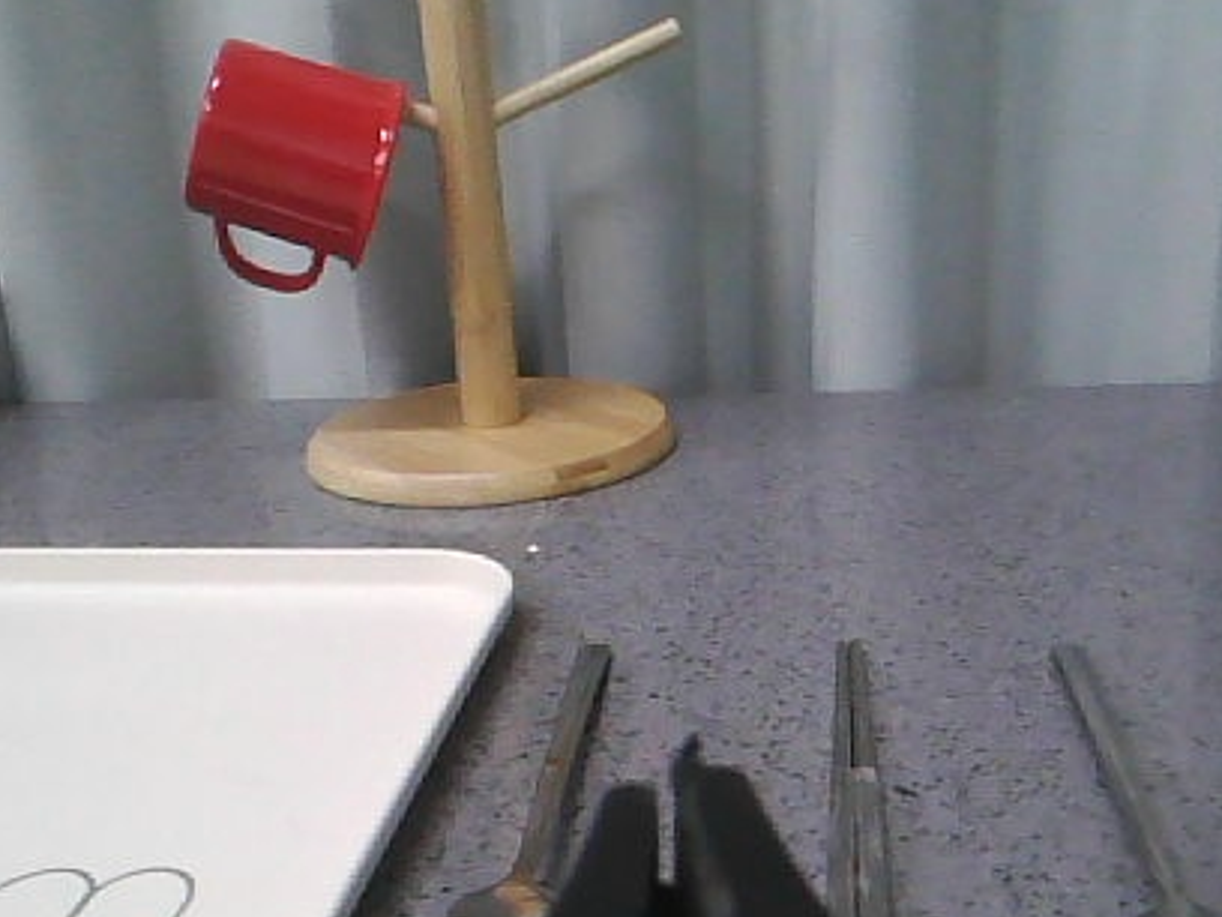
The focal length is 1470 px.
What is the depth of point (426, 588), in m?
0.455
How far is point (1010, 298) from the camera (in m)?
0.662
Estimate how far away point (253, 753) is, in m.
0.369
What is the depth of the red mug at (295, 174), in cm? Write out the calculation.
True span ≈ 6.7 cm
Opposite edges: (193, 147), (381, 198)
Span in the image = √((381 - 193)² + (198 - 147)²) = 195 px
Distance = focal length × true span / span in the image = 1470 × 6.7 / 195 = 50.5 cm
